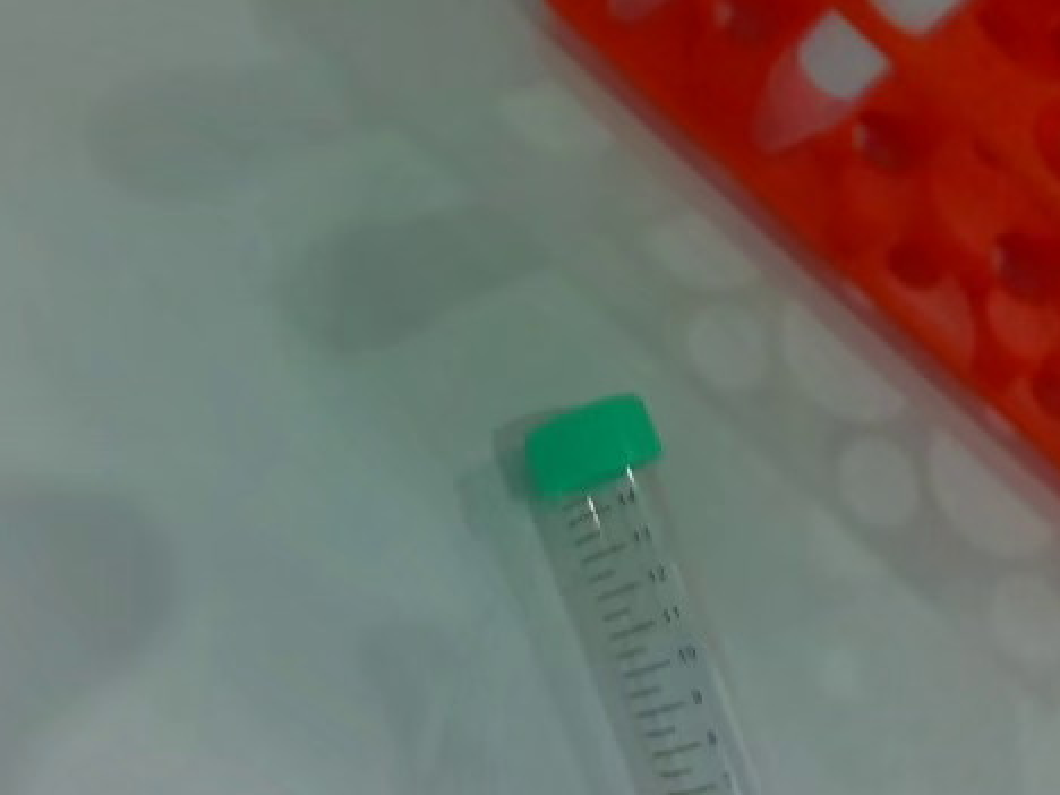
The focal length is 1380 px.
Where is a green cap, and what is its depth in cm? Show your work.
Location: (587, 445)
Opposite edges: (531, 470), (651, 422)
Apparent span = √((651 − 531)² + (470 − 422)²) = 129 px
True span ≈ 2.0 cm
Depth = focal length × true span / apparent span = 1380 × 2.0 / 129 = 21.4 cm
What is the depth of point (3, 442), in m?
0.201
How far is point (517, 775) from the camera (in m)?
0.210
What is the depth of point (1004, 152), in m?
0.213
